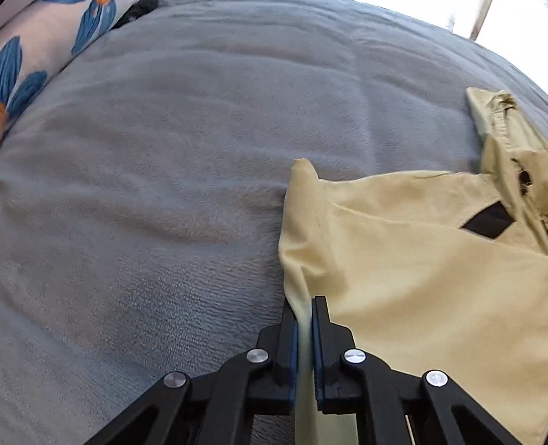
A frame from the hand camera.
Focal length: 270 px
**Which object, the spot at pixel (79, 238) or the spot at pixel (479, 349), has more distance to the camera?**
The spot at pixel (79, 238) is the more distant one.

**The spot at pixel (233, 85) vs the spot at pixel (80, 233), which is nearer the lens?**
The spot at pixel (80, 233) is closest.

**What's the depth to the spot at pixel (435, 314) (millimetres)?**
Depth: 126 millimetres.

**How far does the camera sit from the spot at pixel (248, 201) (millimetres)?**
I'd say 172 millimetres.

**How far away does the spot at pixel (260, 226) sit from the point where this was shot (millimetres)?**
164 millimetres, roughly.

